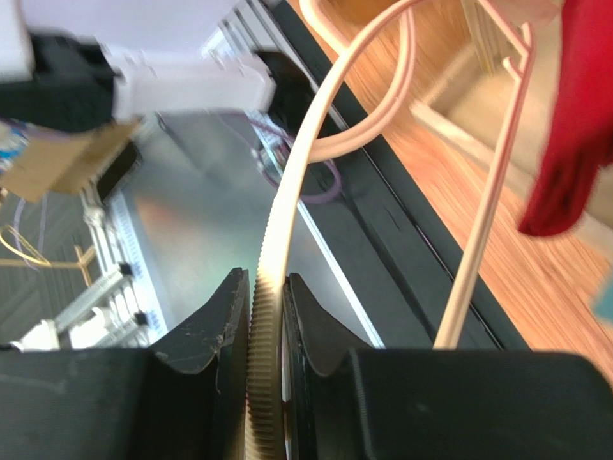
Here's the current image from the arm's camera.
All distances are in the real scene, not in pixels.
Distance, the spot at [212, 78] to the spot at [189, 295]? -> Approx. 41.6 cm
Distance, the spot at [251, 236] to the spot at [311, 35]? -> Approx. 35.5 cm
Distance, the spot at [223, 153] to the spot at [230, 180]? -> Approx. 5.7 cm
